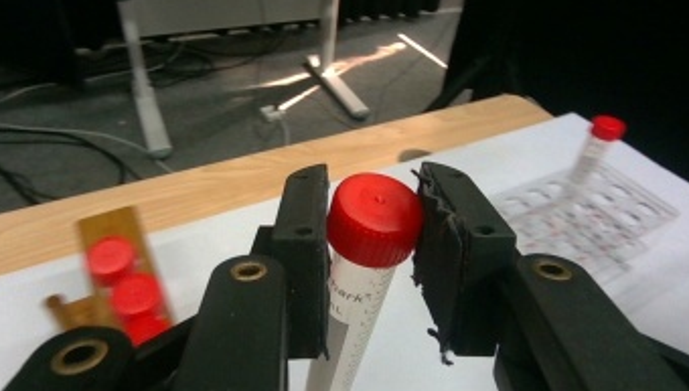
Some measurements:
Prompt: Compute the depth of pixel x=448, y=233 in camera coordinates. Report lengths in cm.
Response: 7.9 cm

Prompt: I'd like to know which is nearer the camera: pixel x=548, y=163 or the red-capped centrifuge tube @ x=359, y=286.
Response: the red-capped centrifuge tube @ x=359, y=286

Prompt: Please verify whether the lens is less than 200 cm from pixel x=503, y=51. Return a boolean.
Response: true

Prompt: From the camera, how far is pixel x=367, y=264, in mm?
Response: 93 mm

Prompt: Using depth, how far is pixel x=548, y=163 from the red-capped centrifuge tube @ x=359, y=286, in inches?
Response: 18.6 in

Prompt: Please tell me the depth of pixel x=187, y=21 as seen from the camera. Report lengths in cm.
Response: 154.7 cm

